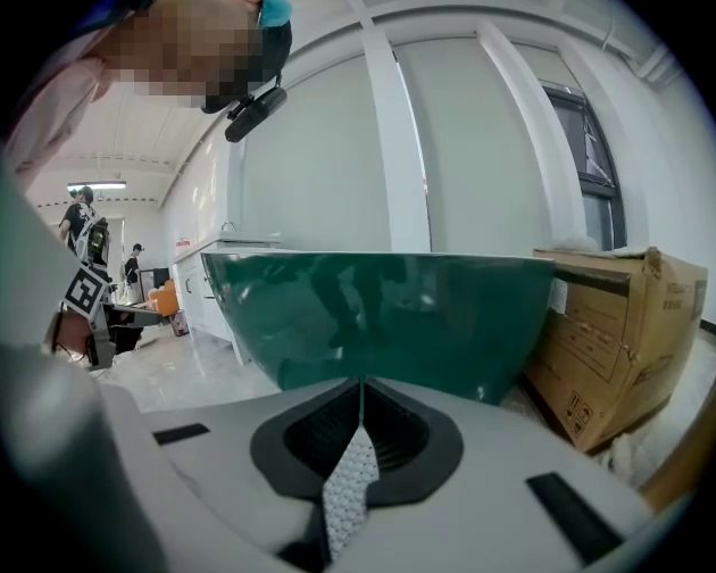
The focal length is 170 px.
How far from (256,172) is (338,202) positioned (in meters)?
1.069

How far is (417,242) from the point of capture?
88.0 cm

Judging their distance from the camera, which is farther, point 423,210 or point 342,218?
point 342,218

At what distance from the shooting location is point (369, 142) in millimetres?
1001

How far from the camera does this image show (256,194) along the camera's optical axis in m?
1.447

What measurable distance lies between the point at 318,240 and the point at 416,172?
80.3 cm

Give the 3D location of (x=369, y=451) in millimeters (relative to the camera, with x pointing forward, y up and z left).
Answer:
(372, -467, -32)

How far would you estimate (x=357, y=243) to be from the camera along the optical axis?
3.783 ft

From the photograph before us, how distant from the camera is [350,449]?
0.384m

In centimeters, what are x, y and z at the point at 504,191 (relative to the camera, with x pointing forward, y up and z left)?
(76.4, 57.0, -85.8)

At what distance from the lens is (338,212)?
3.840 feet

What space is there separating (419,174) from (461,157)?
35.0 cm

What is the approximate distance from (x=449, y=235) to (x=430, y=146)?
601mm

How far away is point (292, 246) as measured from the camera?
1360mm

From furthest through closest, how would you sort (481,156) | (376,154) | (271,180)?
(271,180), (376,154), (481,156)

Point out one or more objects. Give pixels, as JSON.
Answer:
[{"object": "bathtub", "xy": [382, 310]}]

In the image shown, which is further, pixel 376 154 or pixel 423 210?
pixel 376 154

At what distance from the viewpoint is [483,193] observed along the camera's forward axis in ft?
2.682
